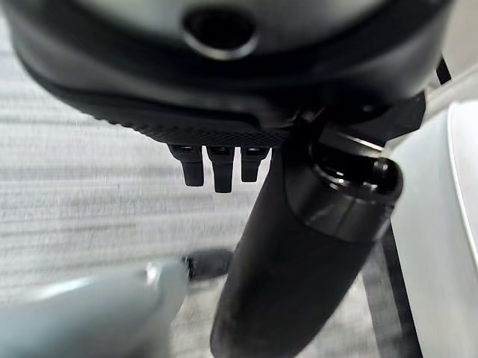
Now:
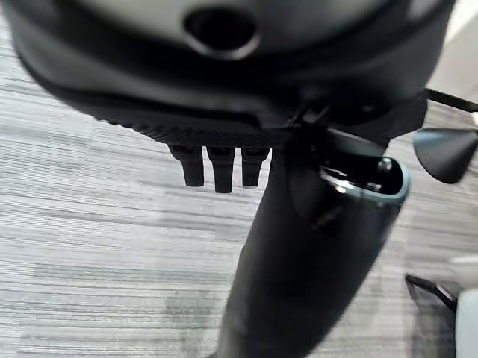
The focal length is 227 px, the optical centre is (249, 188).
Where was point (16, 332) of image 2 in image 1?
out of view
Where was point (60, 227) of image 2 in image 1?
out of view
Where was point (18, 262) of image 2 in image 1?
out of view
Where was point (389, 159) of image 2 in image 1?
on the gripper
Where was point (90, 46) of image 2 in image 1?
on the gripper
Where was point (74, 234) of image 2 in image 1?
out of view
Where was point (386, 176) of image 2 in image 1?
on the gripper
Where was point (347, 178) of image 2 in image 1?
on the gripper
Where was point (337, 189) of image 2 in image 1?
moved
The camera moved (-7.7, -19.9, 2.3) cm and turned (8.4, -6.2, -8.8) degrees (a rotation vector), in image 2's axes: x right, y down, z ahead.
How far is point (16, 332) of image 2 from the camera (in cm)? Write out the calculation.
Match in image 1: out of view, so can't triangulate
Depth by eye ≈ 40.9 cm
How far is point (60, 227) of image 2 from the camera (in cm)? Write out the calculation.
Match in image 1: out of view, so can't triangulate
Depth by eye ≈ 48.1 cm
